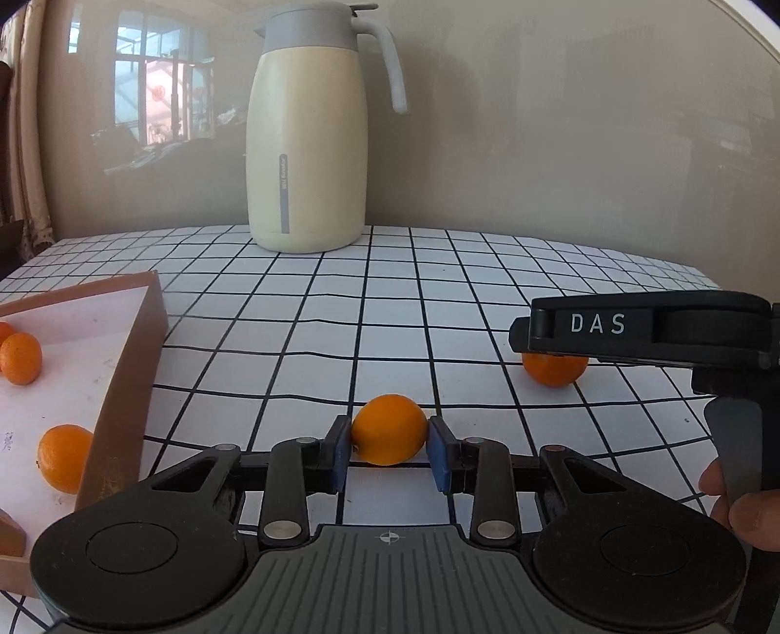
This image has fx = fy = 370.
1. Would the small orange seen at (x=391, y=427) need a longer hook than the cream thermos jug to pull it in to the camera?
no
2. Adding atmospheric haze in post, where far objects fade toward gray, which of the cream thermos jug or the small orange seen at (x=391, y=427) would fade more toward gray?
the cream thermos jug
